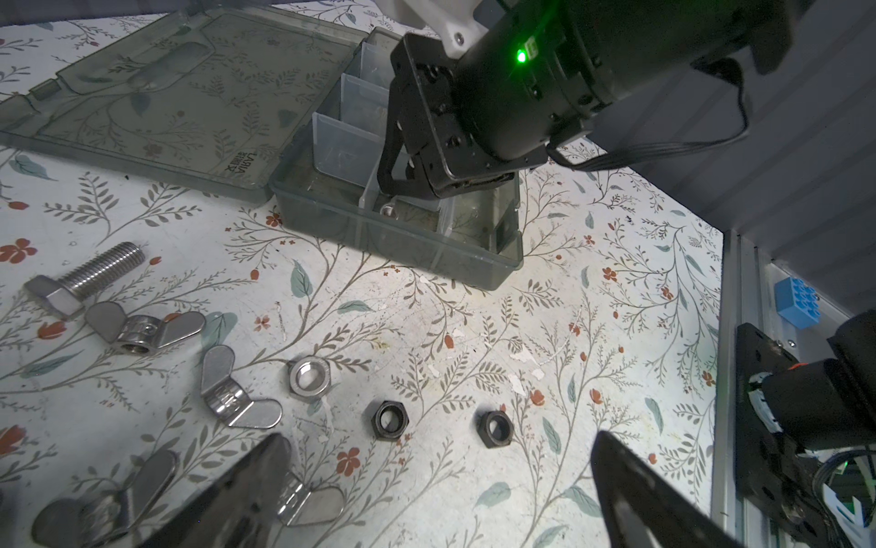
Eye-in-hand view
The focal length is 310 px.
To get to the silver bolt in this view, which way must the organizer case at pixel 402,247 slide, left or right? left
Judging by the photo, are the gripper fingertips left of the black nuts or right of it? right
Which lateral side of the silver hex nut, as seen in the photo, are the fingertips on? right
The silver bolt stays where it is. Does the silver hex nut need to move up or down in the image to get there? up
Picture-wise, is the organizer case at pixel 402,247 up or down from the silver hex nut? up
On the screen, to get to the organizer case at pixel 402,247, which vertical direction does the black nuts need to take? up
